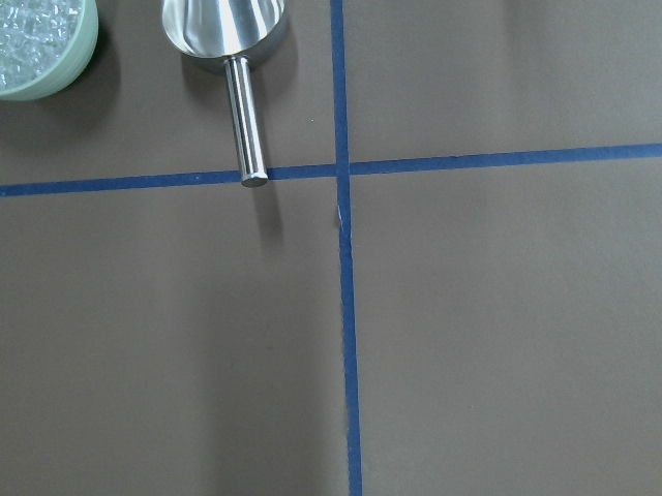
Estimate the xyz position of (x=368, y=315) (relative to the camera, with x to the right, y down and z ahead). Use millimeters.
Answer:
(28, 54, 370)

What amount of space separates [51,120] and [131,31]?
10.2 centimetres

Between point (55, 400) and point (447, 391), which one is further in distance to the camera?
point (55, 400)

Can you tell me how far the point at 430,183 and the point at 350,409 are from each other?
0.609 feet

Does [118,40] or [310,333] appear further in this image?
[118,40]

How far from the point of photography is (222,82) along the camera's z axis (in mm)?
395

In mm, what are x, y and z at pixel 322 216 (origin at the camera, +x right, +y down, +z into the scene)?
(-8, -24, 379)

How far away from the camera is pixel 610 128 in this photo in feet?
1.20

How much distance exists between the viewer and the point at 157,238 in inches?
15.33

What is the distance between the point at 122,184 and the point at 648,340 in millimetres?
426

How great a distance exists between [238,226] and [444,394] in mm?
206

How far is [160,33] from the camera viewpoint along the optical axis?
40.3 centimetres

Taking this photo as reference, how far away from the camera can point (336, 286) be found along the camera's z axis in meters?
0.37

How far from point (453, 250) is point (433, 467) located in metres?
0.16

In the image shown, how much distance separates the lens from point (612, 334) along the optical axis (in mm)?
353

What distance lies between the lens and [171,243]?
0.39 m

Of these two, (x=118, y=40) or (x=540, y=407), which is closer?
(x=540, y=407)

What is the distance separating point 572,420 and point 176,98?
0.40 metres

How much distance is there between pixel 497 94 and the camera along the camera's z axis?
0.37 meters

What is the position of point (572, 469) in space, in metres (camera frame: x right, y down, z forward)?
(0.175, 0.163, 0.348)

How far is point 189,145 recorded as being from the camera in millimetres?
393
